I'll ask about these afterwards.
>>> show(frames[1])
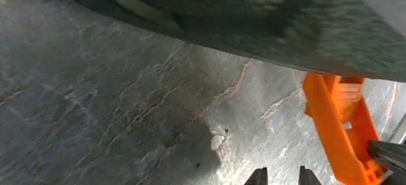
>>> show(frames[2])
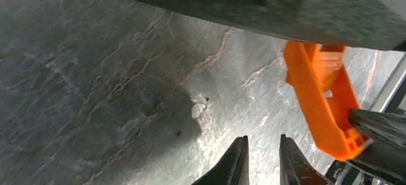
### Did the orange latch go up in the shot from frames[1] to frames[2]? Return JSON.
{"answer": "yes"}

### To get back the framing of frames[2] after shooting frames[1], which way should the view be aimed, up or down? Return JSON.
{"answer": "down"}

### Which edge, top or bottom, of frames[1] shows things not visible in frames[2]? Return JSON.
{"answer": "top"}

